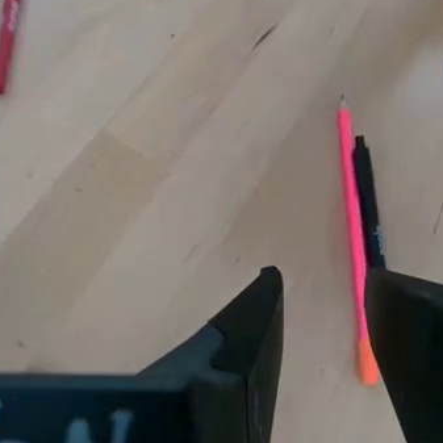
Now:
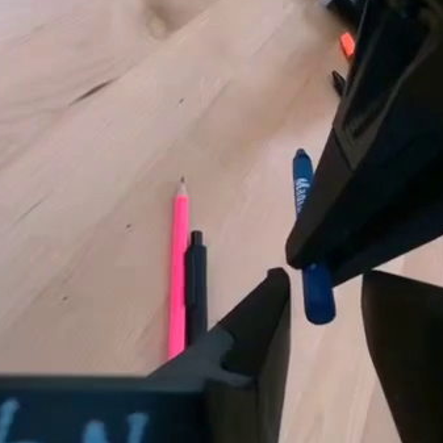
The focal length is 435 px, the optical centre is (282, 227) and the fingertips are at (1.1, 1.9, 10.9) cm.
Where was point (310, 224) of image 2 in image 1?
out of view
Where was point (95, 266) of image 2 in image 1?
[287, 171]
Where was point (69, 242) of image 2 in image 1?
[265, 155]
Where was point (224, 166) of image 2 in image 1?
[376, 79]
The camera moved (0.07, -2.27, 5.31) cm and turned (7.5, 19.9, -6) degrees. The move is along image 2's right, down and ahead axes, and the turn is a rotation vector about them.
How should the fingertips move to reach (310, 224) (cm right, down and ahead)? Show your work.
In image 1: out of view, so can't triangulate
Depth by eye: about 11.8 cm
Right of the camera = (x - centre x) * depth / focal length = (310 - 282) * 11.8 / 435 = 0.8 cm
Down from the camera = (y - centre y) * depth / focal length = (224 - 227) * 11.8 / 435 = -0.1 cm
From the fingertips = (right, down, depth) - fingertips = (0.8, -0.1, 11.8) - (1.1, 1.9, 10.9) = (-0.3, -2.0, 0.9) cm
Would closing now pinch that exact spot? no
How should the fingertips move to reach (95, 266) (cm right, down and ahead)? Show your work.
In image 1: (287, 171)
Lens distortion: small
Corrected for the turn = (287, 171) rotated by (-7.5, -19.9, 6) degrees = (134, 220)
Parallax in y = 220 - 266 = -46 px
Pixels from centre = 220 - 227 = -7 px
Depth = (focal length * move down - pixels from centre * move ahead) / parallax = (435 * (-2.27) - (-7) * 5.31) / (-46) = (-987.45 - (-37.17)) / (-46) = -950.28 / (-46) = 20.7 cm
Right of the camera = (x - centre x) * depth / focal length = (95 - 282) * 20.7 / 435 = -8.9 cm
Down from the camera = (y - centre y) * depth / focal length = (266 - 227) * 20.7 / 435 = 1.9 cm
From the fingertips = (right, down, depth) - fingertips = (-8.9, 1.9, 20.7) - (1.1, 1.9, 10.9) = (-10.0, 0.0, 9.8) cm
Would closing now pinch that exact spot? no
